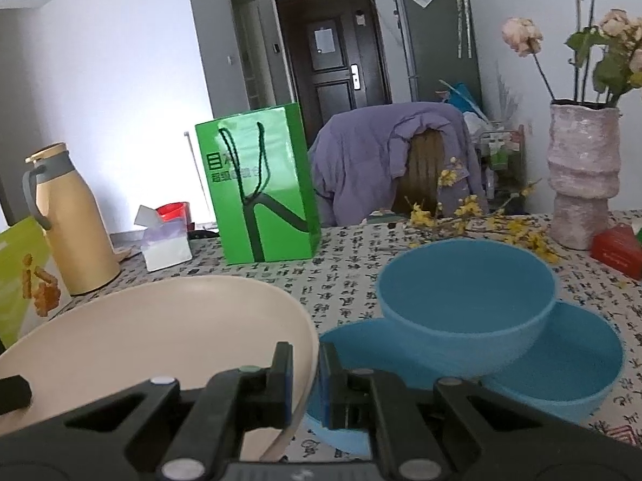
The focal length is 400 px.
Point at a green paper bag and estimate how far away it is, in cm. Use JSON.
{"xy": [255, 158], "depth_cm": 70.7}
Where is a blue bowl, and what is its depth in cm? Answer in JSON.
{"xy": [469, 305], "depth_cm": 36.8}
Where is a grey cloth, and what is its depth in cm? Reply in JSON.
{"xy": [358, 155], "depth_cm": 135.0}
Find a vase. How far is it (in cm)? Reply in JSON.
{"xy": [583, 155], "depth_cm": 52.4}
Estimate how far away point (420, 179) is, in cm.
131.3
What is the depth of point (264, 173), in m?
0.717
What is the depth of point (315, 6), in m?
4.411
